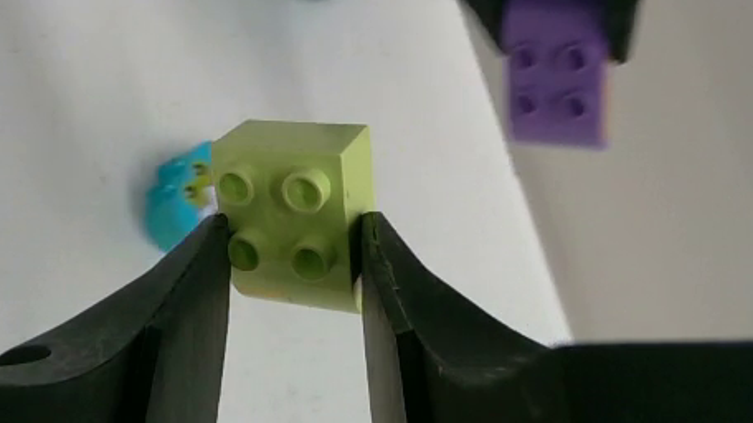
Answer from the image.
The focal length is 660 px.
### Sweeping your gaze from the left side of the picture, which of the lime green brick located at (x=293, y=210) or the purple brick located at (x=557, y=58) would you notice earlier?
the lime green brick

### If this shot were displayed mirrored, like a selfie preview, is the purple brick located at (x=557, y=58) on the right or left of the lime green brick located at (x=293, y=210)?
left

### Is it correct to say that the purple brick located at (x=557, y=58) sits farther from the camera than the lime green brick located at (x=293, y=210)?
yes

